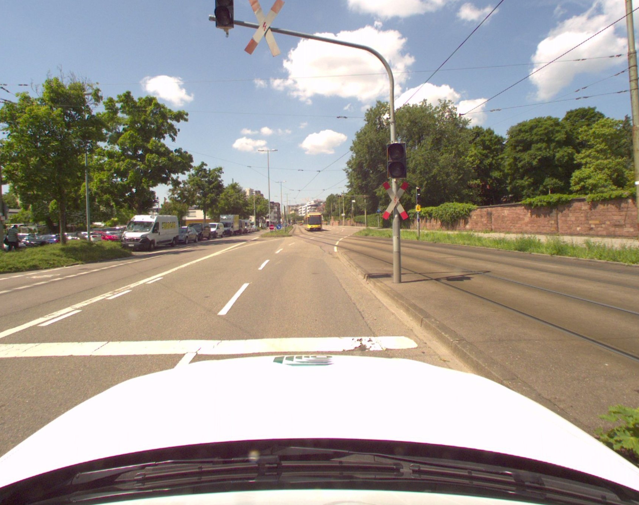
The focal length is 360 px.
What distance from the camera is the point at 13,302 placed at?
7.45 m

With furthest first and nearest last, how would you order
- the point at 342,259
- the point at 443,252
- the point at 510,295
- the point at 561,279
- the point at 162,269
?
the point at 443,252 > the point at 342,259 > the point at 162,269 > the point at 561,279 > the point at 510,295

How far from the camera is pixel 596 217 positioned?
1833cm

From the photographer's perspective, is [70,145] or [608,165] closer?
[70,145]

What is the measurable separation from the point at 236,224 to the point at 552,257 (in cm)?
4730

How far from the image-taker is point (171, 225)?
27469mm

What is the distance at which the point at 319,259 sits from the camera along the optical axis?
14484 mm

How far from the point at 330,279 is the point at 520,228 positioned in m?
19.6

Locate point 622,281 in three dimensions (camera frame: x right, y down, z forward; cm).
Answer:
(608, 53, 779)

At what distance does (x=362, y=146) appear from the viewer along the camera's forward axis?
160 ft

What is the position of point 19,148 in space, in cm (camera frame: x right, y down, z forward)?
(-1416, -482, 1583)

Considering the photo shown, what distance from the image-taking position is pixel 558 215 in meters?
20.7

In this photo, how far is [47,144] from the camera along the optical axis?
16893mm

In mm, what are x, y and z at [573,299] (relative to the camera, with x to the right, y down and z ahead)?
(4111, 722, 6273)

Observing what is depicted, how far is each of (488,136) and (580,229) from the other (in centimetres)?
6090

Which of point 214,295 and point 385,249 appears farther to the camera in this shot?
point 385,249

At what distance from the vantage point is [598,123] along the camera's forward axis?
64.9 meters

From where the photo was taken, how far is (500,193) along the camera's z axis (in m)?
75.9

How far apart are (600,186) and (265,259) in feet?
234

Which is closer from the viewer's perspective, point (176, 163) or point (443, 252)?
point (443, 252)

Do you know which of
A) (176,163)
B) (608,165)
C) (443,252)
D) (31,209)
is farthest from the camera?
(608,165)

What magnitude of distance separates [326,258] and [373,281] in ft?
20.6

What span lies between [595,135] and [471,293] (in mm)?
77716
